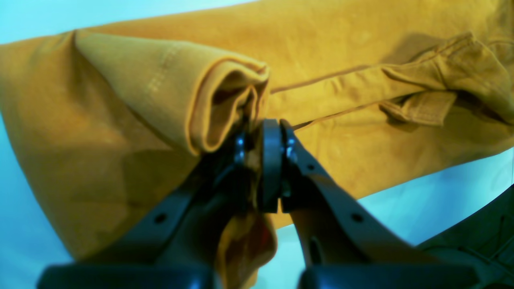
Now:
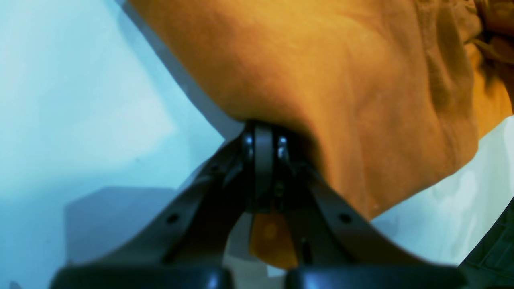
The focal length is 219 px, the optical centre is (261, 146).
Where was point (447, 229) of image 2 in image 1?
[392, 219]
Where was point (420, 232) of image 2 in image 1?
hidden
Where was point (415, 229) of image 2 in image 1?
hidden
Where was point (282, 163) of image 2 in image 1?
on the gripper
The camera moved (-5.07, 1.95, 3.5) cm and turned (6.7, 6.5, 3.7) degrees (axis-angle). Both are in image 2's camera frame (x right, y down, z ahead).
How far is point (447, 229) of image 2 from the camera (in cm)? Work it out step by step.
In image 1: (392, 219)
Lens distortion: small
With the camera's turn undone = (392, 219) rotated by (-6.7, -6.5, -3.7) degrees = (370, 235)
Parallax in x = 370 - 447 = -77 px
Pixels from centre = 370 - 261 = 109 px
Depth = (focal length * move right - pixels from centre * move ahead) / parallax = (219 * (-5.07) - 109 * 3.5) / (-77) = (-1110.33 - 381.5) / (-77) = -1491.83 / (-77) = 19.4 cm
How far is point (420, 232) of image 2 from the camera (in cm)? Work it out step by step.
In image 1: hidden, so can't triangulate
Estimated depth: about 18.0 cm
